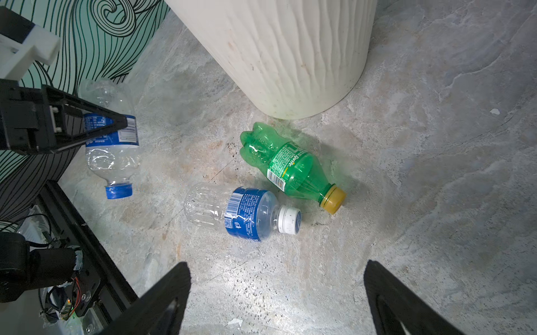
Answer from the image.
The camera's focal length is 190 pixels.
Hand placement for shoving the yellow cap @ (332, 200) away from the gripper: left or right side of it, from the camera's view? left
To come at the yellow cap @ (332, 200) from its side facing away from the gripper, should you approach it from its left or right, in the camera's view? right
